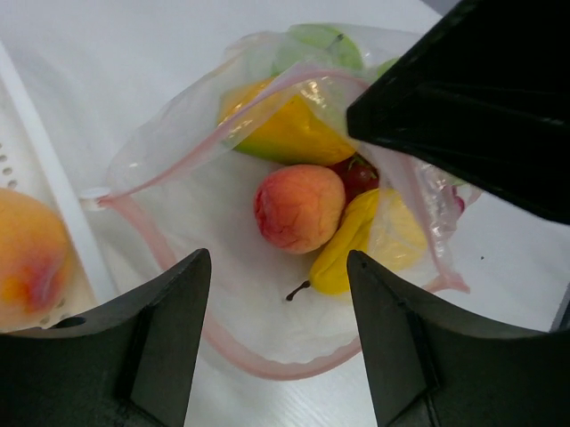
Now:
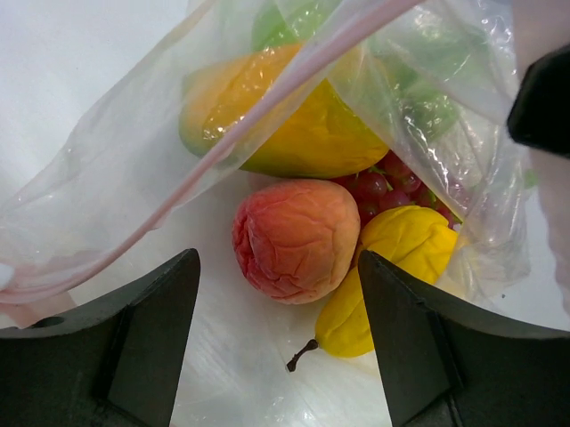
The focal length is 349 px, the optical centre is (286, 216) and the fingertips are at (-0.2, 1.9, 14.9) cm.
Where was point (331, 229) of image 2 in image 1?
[317, 195]
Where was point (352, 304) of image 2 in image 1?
[335, 254]
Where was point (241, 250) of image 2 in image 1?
[259, 215]
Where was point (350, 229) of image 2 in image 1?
[332, 196]
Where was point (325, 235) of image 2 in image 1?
[313, 198]
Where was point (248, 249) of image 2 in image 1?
[263, 213]
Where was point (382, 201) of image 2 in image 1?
[366, 186]
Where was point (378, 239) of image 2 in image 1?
[354, 209]
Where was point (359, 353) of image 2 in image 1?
[339, 290]
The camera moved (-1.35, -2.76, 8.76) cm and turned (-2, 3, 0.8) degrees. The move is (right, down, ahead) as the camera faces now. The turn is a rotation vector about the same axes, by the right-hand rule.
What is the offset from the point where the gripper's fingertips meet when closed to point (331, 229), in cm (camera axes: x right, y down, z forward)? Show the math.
Same point in image 1: (317, 195)
Lens distortion: small
With the camera's turn undone = (317, 195) rotated by (2, -3, -0.8) degrees = (298, 183)
Disparity in y = 183 - 229 = -46 px
Pixels from centre = 183 - 216 = -33 px
Depth = (focal length * move down - pixels from centre * move ahead) / disparity = (349 * (-2.76) - (-33) * 8.76) / (-46) = (-963.24 - (-289.08)) / (-46) = -674.16 / (-46) = 14.7 cm
Right of the camera = (x - centre x) * depth / focal length = (331 - 286) * 14.7 / 349 = 1.9 cm
Down from the camera = (y - centre y) * depth / focal length = (229 - 216) * 14.7 / 349 = 0.5 cm
Offset = (right, down, depth) - fingertips = (1.9, 0.5, 14.7) - (-0.2, 1.9, 14.9) = (2.1, -1.4, -0.2) cm
Would closing now pinch that exact spot? maybe
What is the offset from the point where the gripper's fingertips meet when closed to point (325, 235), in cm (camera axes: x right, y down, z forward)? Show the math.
Same point in image 1: (313, 198)
Lens distortion: small
With the camera's turn undone = (313, 198) rotated by (2, -3, -0.8) degrees = (294, 186)
Disparity in y = 186 - 235 = -49 px
Pixels from centre = 186 - 216 = -30 px
Depth = (focal length * move down - pixels from centre * move ahead) / disparity = (349 * (-2.76) - (-30) * 8.76) / (-49) = (-963.24 - (-262.8)) / (-49) = -700.44 / (-49) = 14.3 cm
Right of the camera = (x - centre x) * depth / focal length = (325 - 286) * 14.3 / 349 = 1.6 cm
Down from the camera = (y - centre y) * depth / focal length = (235 - 216) * 14.3 / 349 = 0.8 cm
Offset = (right, down, depth) - fingertips = (1.6, 0.8, 14.3) - (-0.2, 1.9, 14.9) = (1.8, -1.1, -0.6) cm
Would closing now pinch that exact spot? maybe
